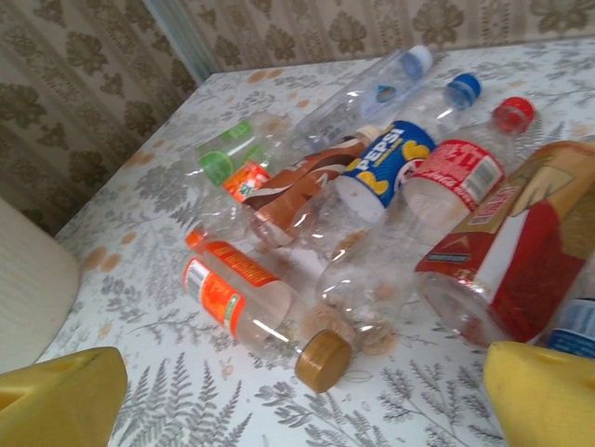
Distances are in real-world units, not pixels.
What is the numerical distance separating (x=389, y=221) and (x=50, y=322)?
39.3cm

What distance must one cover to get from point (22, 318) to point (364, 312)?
0.366 metres

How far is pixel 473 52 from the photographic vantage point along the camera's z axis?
17.61 inches

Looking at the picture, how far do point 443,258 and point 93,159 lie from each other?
65.7 cm

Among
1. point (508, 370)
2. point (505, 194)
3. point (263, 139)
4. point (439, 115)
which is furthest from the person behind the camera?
point (263, 139)

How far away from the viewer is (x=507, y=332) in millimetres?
192

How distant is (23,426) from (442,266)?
19.8 cm

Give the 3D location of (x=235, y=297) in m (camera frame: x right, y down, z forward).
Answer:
(-0.048, 0.055, 0.271)

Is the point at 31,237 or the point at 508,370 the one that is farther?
the point at 31,237

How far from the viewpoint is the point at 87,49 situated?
0.619 m

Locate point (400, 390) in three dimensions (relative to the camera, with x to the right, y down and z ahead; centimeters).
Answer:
(6.7, 11.2, 24.2)

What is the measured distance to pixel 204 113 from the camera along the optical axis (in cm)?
64.3

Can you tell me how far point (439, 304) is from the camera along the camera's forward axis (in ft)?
0.761

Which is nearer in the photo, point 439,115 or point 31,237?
point 439,115

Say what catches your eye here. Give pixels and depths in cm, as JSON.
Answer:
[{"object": "orange-label bottle", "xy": [256, 302], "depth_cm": 26.8}, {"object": "green-capped bottle", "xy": [218, 163], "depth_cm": 41.9}, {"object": "red-label bottle", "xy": [456, 171], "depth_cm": 26.2}, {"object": "Pepsi bottle", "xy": [390, 168], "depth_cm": 29.9}, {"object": "red-and-gold bottle", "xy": [521, 252], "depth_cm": 19.7}]

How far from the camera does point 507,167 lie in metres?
0.275

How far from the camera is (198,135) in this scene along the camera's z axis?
597 mm

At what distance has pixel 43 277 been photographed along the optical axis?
1.351ft
